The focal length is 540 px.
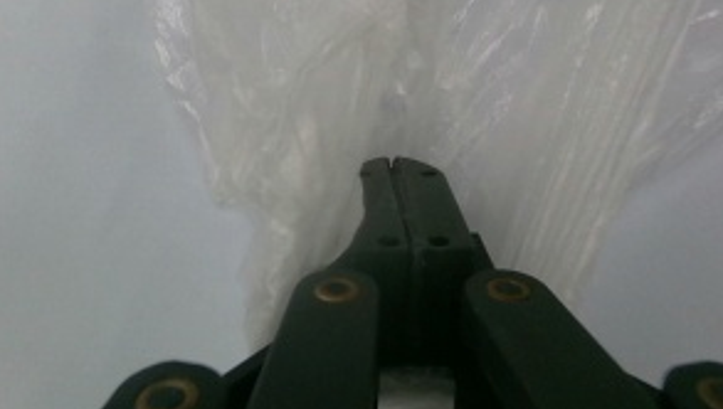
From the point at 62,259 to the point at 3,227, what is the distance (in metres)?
0.017

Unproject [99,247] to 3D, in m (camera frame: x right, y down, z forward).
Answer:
(-0.059, 0.010, 0.119)

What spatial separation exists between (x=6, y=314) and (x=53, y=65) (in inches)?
2.34

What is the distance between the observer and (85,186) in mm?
121

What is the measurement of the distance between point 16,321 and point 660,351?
0.154m

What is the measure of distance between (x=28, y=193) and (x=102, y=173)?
1.8 cm

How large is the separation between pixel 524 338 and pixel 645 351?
9.4 cm

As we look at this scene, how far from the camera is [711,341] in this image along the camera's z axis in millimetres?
138

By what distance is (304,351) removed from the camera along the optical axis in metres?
0.062

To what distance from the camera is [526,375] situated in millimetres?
59

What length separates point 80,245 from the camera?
4.69 inches

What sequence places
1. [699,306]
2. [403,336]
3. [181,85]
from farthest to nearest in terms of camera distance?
[699,306]
[181,85]
[403,336]

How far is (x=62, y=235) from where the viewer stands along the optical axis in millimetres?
119

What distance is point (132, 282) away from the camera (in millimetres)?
118

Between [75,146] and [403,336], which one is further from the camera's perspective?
[75,146]

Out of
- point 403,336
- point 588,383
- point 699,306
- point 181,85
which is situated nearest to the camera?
point 588,383

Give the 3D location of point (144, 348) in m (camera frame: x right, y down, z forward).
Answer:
(-0.048, 0.032, 0.117)

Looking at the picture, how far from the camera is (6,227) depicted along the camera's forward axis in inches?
4.73

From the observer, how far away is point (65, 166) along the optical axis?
0.121m

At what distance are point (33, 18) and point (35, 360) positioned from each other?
8.2 centimetres

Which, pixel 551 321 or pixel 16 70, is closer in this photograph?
pixel 551 321

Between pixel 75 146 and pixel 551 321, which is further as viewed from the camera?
pixel 75 146

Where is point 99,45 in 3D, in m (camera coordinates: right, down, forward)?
(-0.064, -0.039, 0.125)
